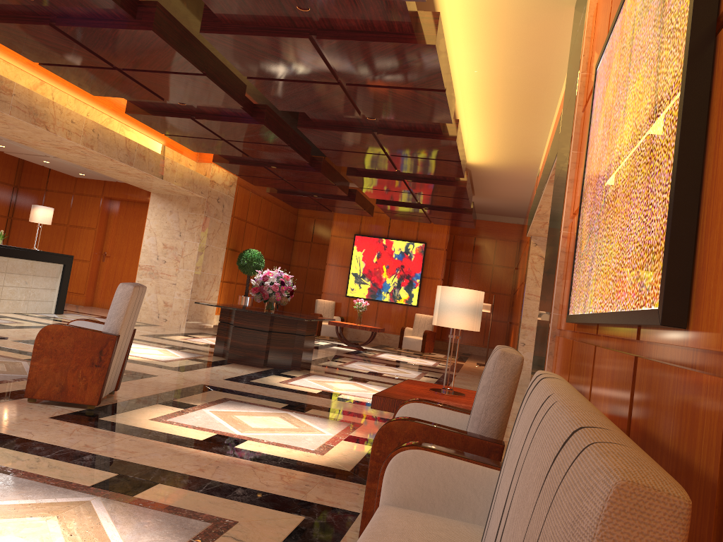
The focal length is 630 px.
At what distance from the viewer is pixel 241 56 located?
20.2 ft

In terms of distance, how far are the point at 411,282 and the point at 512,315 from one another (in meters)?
2.82

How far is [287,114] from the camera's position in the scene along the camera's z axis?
1113cm

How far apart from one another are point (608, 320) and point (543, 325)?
2.96 meters

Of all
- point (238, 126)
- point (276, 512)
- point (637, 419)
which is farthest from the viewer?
point (238, 126)

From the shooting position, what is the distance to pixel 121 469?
338cm

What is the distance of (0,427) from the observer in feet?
12.6

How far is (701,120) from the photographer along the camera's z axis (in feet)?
4.88

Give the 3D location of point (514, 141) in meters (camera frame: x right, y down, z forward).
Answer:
(2.64, -1.81, 10.81)

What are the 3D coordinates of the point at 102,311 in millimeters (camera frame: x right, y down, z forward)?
(-5885, 1492, 14228)

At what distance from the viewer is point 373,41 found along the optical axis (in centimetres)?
534

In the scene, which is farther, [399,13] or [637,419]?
[399,13]

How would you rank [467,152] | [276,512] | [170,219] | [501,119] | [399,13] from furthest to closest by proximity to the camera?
[170,219] → [467,152] → [501,119] → [399,13] → [276,512]

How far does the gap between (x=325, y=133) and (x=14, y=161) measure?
35.1ft

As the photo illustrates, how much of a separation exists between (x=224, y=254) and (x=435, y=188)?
552cm

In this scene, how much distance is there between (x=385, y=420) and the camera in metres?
5.94

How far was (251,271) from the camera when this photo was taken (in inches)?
592

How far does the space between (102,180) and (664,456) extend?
51.0ft

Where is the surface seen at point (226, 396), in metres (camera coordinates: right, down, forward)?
(-1.29, 1.44, 5.99)

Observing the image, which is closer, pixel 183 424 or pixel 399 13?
pixel 183 424

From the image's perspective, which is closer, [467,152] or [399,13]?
[399,13]

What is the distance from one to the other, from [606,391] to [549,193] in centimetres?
573

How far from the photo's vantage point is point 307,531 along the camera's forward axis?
9.47 ft
